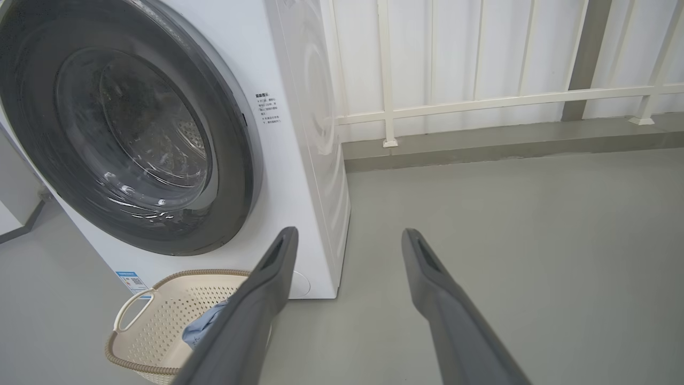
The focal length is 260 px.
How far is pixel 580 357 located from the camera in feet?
1.420

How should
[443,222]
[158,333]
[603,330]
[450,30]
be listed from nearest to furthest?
[603,330], [158,333], [443,222], [450,30]

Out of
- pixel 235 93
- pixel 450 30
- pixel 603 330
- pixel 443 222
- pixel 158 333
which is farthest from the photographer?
pixel 450 30

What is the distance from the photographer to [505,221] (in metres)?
0.772

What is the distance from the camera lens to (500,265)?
634 mm

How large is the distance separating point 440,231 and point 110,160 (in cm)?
82.1

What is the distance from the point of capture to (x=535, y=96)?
1042 mm

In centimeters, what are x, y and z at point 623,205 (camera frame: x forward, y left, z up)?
(74.0, -83.1, -3.9)

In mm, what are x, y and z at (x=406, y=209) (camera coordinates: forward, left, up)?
(912, -228, -61)

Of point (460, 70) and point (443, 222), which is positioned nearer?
point (443, 222)

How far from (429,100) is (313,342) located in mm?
1047

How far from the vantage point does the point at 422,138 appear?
1.271 meters

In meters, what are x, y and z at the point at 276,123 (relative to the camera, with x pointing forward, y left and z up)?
(0.412, 0.099, 0.105)

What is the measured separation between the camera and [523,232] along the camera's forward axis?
0.719 meters

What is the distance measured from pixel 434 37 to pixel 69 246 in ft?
5.564

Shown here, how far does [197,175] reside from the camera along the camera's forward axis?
1.755 feet

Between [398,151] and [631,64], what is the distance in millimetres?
870

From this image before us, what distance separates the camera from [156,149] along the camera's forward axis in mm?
543

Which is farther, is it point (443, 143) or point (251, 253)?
point (443, 143)

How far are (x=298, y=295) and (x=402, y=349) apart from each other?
24.8 cm

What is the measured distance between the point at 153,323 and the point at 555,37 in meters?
1.524

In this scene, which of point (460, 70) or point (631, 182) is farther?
point (460, 70)

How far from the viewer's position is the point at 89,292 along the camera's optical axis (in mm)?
802
